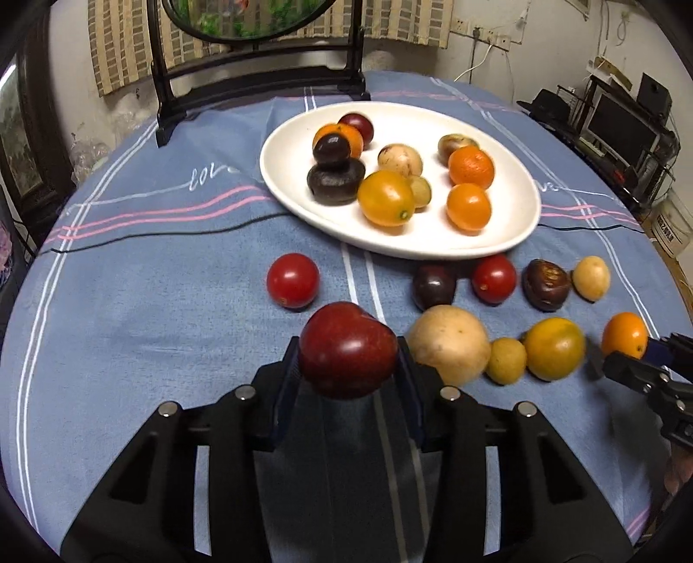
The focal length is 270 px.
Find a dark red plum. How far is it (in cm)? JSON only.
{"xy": [347, 349], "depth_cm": 9.3}
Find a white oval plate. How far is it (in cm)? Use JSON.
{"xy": [514, 234], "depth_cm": 15.9}
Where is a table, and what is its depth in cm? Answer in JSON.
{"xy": [130, 304], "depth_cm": 14.5}
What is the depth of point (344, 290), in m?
0.165
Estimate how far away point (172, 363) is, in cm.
12.5
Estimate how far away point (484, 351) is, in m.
0.115
